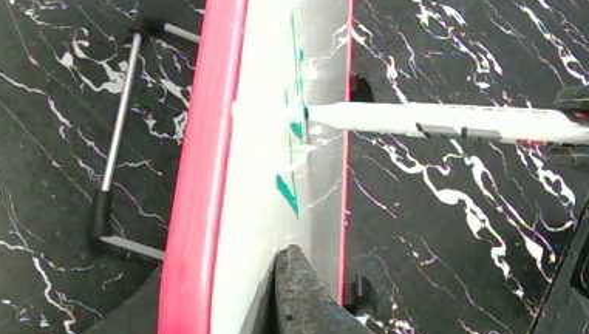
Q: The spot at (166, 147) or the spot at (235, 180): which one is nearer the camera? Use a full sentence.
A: Looking at the spot at (166, 147) and the spot at (235, 180), the camera sits closer to the spot at (235, 180).
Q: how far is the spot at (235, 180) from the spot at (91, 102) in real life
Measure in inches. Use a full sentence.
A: The direct distance between the spot at (91, 102) and the spot at (235, 180) works out to 11.4 inches.
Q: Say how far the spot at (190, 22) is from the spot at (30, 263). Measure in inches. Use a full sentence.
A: The spot at (30, 263) lies at a distance from the spot at (190, 22) of about 7.5 inches.
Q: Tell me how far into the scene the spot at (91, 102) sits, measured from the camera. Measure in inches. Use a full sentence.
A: Along the camera's viewing axis, the spot at (91, 102) is 14.3 inches out.
